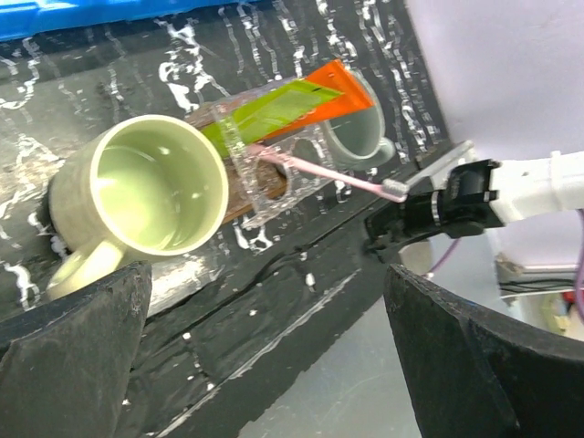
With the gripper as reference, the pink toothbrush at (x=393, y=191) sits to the right.
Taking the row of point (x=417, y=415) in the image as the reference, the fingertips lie above it.
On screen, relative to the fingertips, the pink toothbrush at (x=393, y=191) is higher.
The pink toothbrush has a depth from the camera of 32.4 centimeters.
